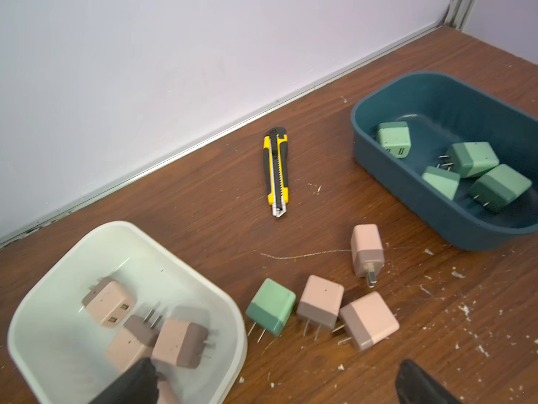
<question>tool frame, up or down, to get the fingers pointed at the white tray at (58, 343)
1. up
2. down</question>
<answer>2</answer>
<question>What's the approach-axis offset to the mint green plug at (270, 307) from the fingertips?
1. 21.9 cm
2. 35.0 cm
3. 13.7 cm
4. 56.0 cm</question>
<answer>3</answer>
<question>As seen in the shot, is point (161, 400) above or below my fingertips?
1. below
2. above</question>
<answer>1</answer>
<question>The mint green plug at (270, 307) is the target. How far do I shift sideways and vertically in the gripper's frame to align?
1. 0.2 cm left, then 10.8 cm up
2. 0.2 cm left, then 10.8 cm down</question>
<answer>2</answer>
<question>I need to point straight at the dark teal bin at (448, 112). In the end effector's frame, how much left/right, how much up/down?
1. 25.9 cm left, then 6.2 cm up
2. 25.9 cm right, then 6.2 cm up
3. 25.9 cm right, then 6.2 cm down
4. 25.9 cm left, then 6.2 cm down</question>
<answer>2</answer>
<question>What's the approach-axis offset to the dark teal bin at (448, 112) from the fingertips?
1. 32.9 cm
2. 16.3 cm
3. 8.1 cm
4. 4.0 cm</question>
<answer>1</answer>
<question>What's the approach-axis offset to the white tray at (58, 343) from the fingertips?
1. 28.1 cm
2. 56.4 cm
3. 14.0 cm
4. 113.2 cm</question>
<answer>3</answer>
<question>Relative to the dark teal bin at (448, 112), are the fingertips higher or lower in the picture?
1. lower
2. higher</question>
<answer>1</answer>
